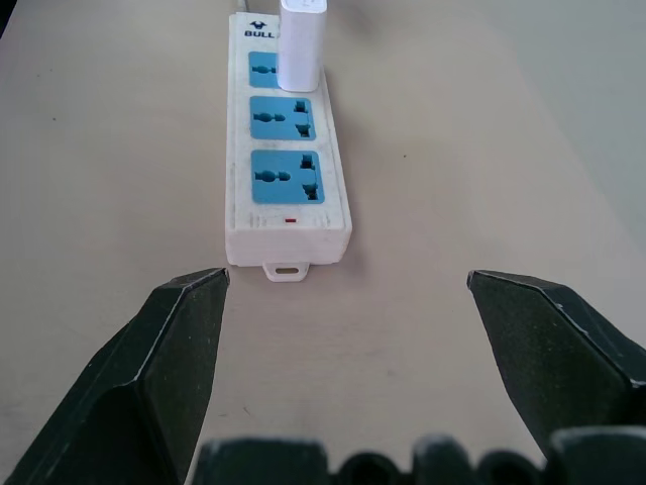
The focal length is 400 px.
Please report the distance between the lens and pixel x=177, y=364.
0.069 m
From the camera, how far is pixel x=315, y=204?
0.187 m
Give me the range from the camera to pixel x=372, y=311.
0.199 m
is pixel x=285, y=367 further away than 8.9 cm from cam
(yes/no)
yes
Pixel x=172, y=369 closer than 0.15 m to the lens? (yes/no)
yes
